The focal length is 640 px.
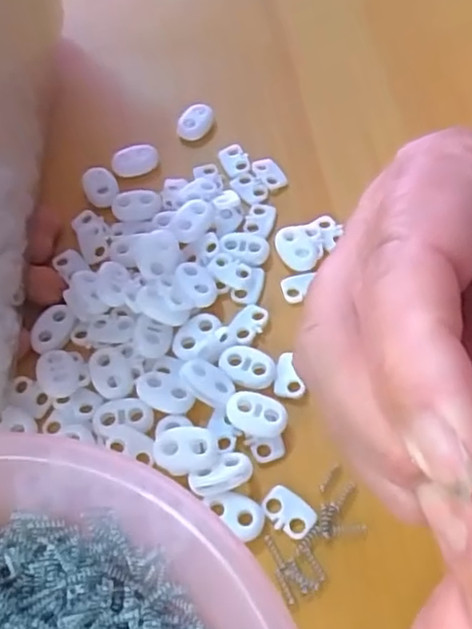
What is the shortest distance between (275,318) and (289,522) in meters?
0.080

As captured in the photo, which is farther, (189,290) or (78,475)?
(189,290)

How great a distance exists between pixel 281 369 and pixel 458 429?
147 millimetres

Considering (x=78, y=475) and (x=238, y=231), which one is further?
(x=238, y=231)

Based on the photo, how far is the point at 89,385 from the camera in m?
0.244

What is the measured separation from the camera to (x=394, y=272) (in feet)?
0.368

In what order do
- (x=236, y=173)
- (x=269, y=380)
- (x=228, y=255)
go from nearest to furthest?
1. (x=269, y=380)
2. (x=228, y=255)
3. (x=236, y=173)

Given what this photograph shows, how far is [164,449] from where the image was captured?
22.0 cm

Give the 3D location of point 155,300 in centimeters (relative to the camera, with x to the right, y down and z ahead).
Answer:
(-3.2, -0.5, 24.9)

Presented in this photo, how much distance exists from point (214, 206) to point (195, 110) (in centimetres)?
6.4

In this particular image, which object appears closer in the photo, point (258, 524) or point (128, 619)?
point (128, 619)

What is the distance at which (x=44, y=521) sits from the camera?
206mm

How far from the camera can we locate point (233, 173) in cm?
29.7

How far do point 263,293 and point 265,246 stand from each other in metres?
0.022

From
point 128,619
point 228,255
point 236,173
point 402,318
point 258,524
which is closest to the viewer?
point 402,318

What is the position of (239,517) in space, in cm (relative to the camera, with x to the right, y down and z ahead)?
(0.1, 6.8, 21.4)

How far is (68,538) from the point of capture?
0.204 m

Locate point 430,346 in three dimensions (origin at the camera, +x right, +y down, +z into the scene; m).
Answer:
(0.031, 0.005, 0.103)

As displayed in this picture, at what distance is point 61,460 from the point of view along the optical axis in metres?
0.197

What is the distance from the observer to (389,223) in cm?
12.0

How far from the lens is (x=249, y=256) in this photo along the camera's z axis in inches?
10.58

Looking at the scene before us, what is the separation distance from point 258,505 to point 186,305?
8.0 centimetres
